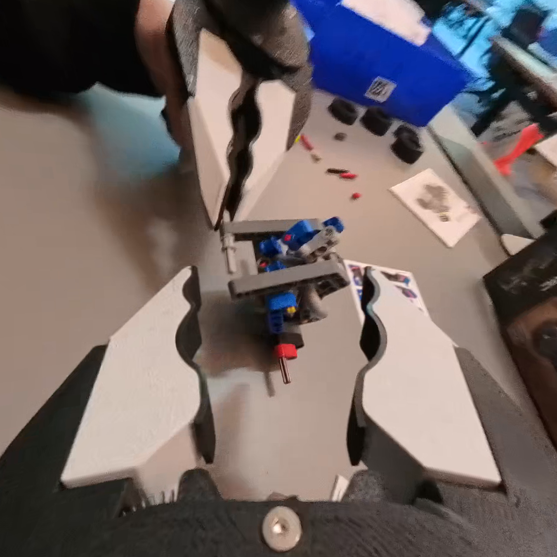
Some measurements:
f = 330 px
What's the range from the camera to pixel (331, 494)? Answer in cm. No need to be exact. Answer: Looks like 18 centimetres.
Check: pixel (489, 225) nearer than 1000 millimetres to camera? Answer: Yep
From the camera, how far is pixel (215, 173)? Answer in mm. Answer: Maybe 174 millimetres.
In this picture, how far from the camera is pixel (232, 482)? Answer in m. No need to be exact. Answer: The depth is 0.16 metres.
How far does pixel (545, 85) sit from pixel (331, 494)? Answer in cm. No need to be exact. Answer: About 214 centimetres, straight-line.
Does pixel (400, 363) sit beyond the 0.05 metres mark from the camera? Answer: Yep
